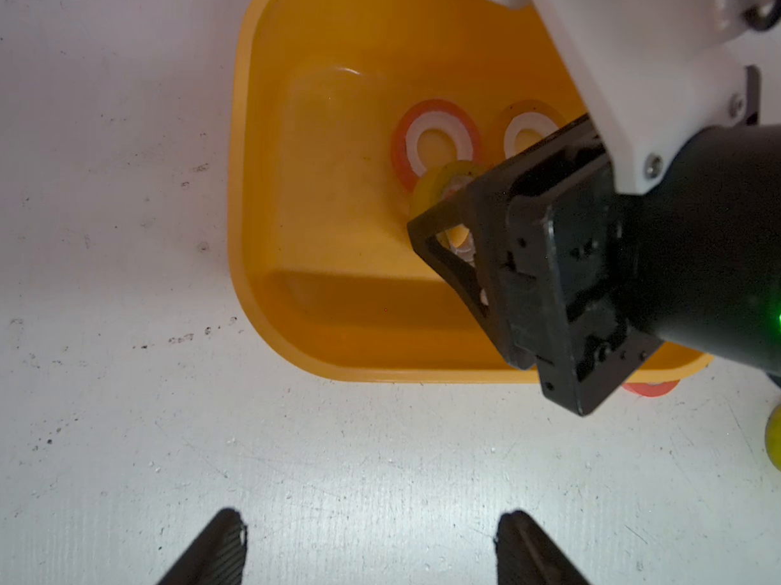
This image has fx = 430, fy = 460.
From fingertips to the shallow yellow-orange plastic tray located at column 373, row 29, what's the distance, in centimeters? approx. 21cm
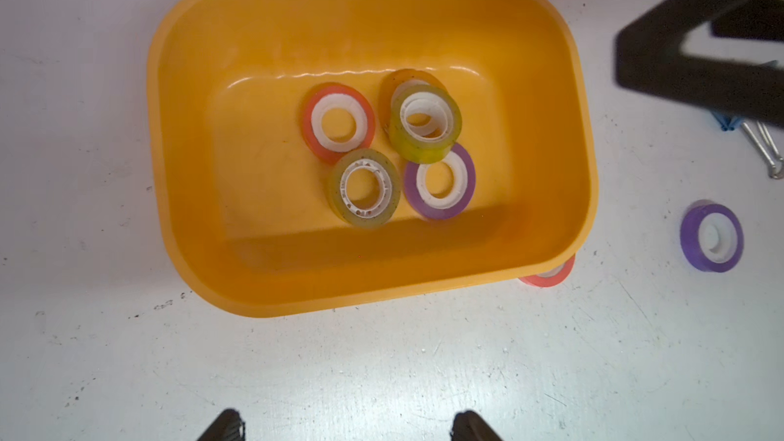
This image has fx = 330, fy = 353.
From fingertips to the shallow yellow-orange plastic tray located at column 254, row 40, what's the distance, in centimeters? approx. 21cm
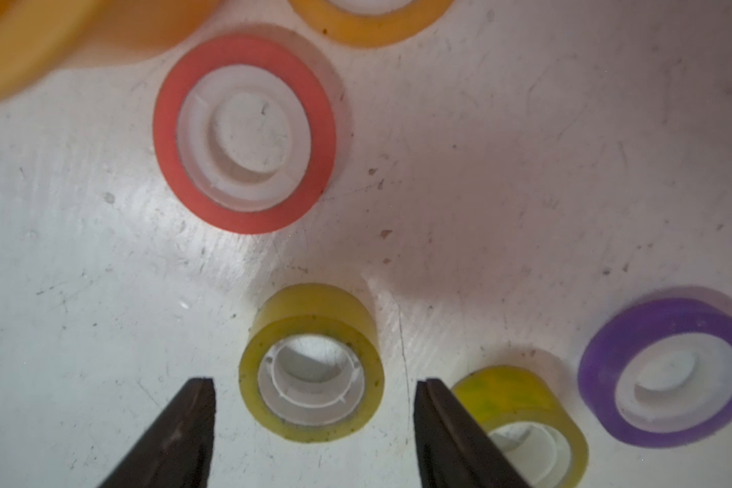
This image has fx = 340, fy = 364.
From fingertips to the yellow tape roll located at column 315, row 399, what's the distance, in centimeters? approx. 3cm
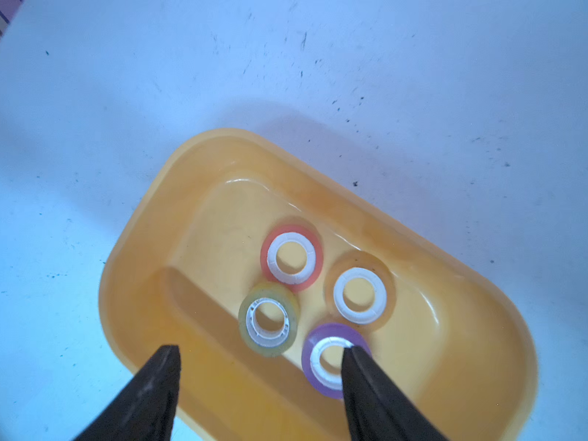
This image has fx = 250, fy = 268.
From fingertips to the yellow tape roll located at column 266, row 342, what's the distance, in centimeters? approx. 10cm
